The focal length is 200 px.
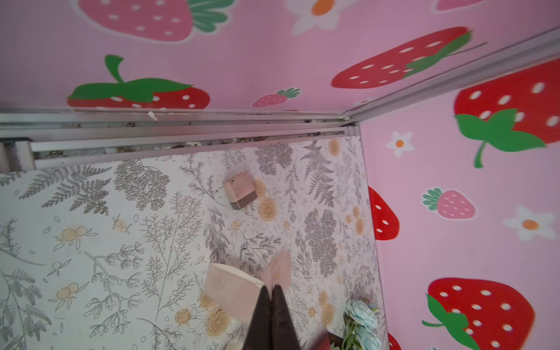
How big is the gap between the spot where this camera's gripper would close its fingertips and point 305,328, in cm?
39.0

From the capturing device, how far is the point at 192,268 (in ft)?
0.931

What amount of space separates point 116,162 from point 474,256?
69.4cm

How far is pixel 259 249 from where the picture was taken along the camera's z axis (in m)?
0.349

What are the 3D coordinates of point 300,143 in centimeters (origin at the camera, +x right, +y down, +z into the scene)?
(6.0, -7.8, 41.7)

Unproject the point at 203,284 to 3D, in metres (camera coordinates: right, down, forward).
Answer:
(-0.102, 0.141, 0.292)

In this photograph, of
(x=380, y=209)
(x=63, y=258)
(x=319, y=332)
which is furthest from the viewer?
(x=380, y=209)

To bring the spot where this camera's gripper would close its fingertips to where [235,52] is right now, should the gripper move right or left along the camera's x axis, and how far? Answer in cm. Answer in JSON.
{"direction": "left", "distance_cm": 3.7}

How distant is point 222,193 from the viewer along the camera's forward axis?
315mm

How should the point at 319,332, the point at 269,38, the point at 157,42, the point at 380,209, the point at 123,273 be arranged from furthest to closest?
the point at 380,209 → the point at 319,332 → the point at 123,273 → the point at 269,38 → the point at 157,42

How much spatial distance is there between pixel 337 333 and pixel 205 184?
1.455 feet

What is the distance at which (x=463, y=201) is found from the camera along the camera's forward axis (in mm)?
432

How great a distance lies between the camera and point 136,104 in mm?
274

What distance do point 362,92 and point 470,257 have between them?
1.391 feet

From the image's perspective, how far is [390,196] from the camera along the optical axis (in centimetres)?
54.9

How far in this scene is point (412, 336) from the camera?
56.6 cm

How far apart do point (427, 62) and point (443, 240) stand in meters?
0.386

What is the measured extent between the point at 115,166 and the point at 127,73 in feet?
0.340

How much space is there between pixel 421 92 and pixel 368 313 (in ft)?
1.588

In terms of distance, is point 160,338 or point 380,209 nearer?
point 160,338

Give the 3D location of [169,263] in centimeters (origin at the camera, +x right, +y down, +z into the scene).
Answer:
(-14.0, 10.2, 26.8)

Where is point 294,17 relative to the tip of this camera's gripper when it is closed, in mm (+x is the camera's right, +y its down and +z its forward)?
(20, -184, 74)

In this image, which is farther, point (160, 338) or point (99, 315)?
point (160, 338)

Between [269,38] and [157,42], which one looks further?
[269,38]

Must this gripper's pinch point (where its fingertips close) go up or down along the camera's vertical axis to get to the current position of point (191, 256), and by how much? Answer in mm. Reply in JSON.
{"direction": "down", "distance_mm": 48}

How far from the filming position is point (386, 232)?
0.578m

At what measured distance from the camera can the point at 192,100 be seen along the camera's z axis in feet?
0.971
